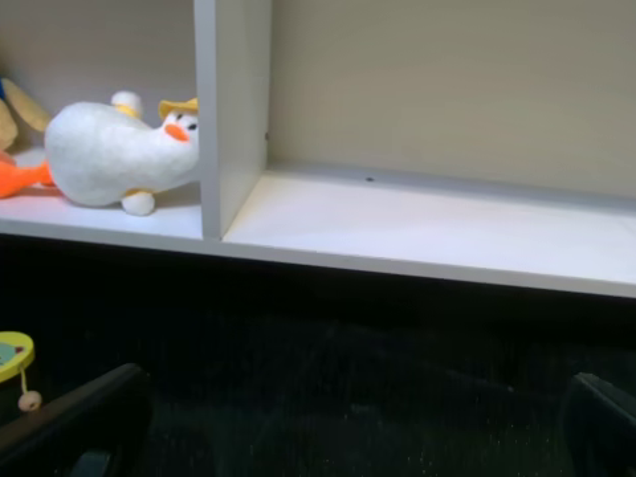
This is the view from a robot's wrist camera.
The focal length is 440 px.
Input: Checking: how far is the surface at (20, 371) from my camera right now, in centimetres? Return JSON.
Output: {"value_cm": 30.5}
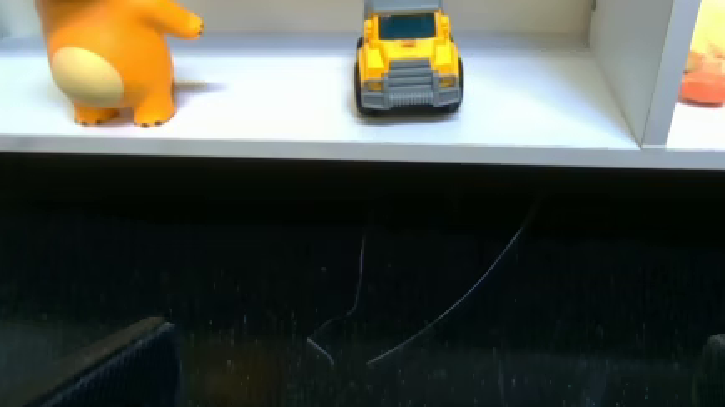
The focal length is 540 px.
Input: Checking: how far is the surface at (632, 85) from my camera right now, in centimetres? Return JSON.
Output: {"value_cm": 29.2}
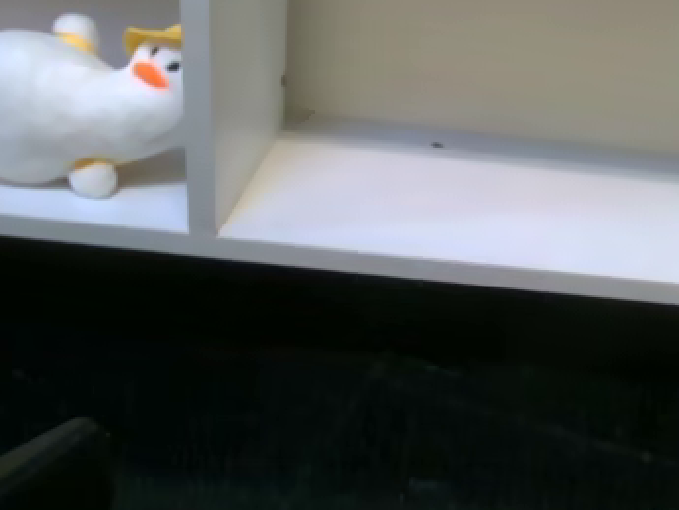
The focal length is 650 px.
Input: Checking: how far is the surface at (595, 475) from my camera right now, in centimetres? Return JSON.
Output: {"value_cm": 29.9}
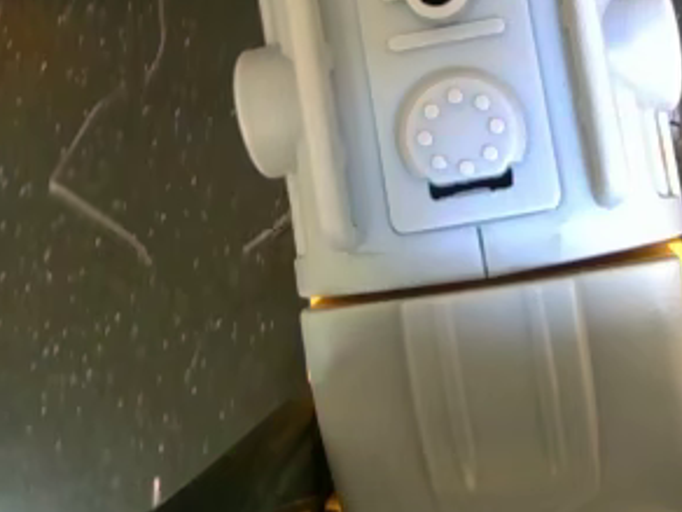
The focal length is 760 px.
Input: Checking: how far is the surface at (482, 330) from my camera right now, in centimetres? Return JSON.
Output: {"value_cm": 7.6}
